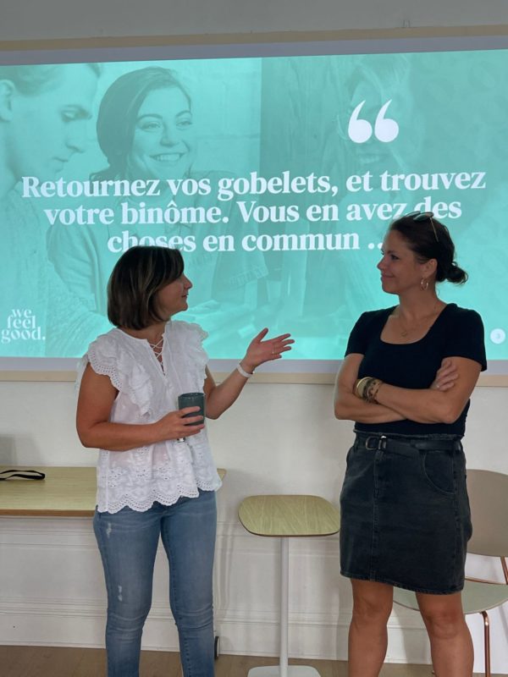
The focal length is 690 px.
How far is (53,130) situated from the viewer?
2914 millimetres

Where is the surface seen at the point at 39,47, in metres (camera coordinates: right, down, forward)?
(-0.90, -1.22, 2.89)

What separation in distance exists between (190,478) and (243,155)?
151 cm

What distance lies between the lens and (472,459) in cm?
282

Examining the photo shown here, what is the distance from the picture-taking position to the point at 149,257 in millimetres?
1882

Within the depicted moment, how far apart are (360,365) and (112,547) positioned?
35.6 inches

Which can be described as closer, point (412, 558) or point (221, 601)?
point (412, 558)

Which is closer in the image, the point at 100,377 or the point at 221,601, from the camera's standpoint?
the point at 100,377

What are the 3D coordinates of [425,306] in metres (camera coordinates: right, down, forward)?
(0.51, -0.09, 2.05)

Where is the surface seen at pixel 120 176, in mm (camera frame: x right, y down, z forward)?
(-563, -684, 2904)

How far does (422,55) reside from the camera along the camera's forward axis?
9.09 ft

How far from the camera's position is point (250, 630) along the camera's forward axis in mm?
2875

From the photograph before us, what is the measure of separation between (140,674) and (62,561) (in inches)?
23.0

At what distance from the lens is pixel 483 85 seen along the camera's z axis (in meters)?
2.76

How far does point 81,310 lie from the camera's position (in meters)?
2.93

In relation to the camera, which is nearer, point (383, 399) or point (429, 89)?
point (383, 399)

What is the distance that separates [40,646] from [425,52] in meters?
2.94

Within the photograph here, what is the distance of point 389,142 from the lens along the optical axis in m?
2.80

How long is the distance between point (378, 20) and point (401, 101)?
0.34 m

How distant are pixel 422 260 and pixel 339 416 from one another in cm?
53

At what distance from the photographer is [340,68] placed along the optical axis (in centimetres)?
280
